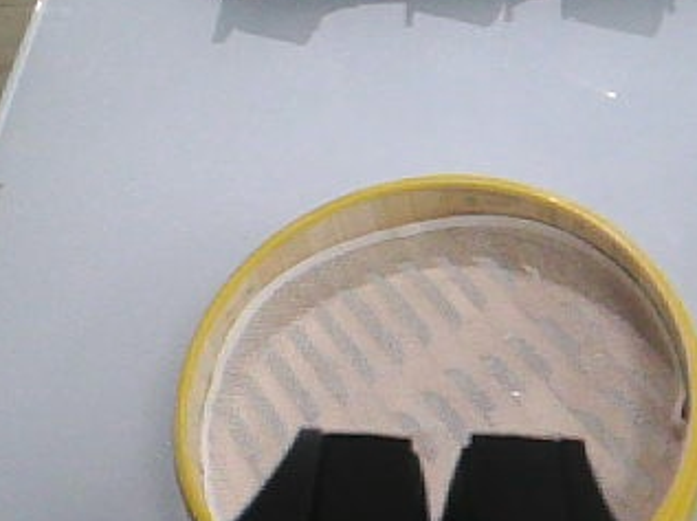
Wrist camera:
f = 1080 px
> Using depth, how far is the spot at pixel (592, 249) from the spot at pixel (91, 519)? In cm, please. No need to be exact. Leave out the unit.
26
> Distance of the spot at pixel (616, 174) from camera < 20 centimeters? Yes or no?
No.
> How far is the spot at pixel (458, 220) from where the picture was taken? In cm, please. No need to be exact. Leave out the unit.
52
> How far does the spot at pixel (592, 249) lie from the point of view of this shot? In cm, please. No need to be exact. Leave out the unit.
48
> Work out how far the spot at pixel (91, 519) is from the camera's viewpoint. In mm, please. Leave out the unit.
507
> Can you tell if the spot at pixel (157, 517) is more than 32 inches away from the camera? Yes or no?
No.
